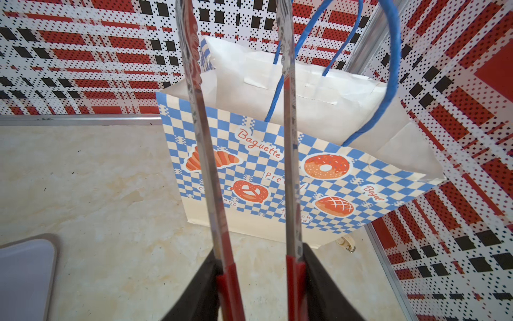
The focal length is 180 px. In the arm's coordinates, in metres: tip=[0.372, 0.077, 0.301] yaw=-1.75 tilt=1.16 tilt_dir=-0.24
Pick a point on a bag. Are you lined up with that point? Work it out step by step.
Bag: pixel (277, 180)
Where the gripper would land if lowered vertically: (236, 297)
Gap right in the picture ≈ 0.033 m
Gap up in the picture ≈ 0.092 m
Picture right, in the arm's axes = (cos(yaw), sin(yaw)) = (cos(-1.75), sin(-1.75)) = (-0.178, -0.984)
Picture up, in the arm's axes = (-sin(yaw), cos(yaw)) = (0.984, -0.178)
Move = gap right × picture right + gap up × picture up = 0.033 × (-0.178, -0.984) + 0.092 × (0.984, -0.178) = (0.085, -0.049) m
New position = tip + move = (0.372, 0.077) + (0.085, -0.049) = (0.457, 0.028) m
Length of the move = √(0.085² + (-0.049)²) = 0.098 m
Lined up (within 0.02 m)? 0.098 ≥ 0.02, so no
